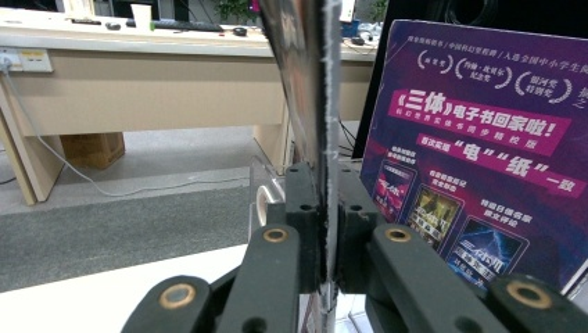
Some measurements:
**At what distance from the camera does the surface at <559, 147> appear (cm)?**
17.4

